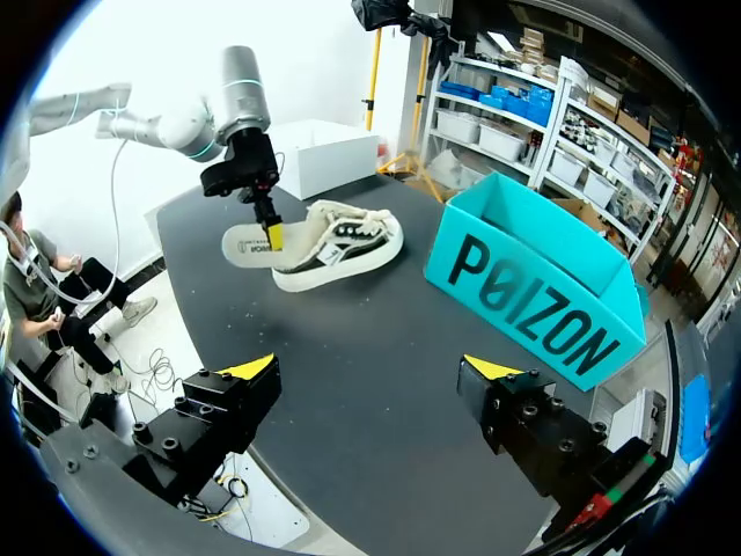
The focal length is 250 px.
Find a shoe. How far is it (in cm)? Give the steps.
Location: (359, 240)
Edges: (321, 200), (344, 277)
Apparent size = √((344 - 321)² + (277 - 200)²) = 80 px
Real size ≈ 14.1 cm
Depth = focal length × real size / apparent size = 250 × 14.1 / 80 = 44.1 cm
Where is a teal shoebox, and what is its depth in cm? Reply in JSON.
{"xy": [523, 263], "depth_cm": 28.7}
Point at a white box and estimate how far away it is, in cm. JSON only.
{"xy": [459, 126], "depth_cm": 183.5}
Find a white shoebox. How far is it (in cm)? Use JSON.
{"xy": [330, 155], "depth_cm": 59.0}
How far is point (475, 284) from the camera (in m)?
0.364
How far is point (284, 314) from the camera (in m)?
0.360
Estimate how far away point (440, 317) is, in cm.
38.1
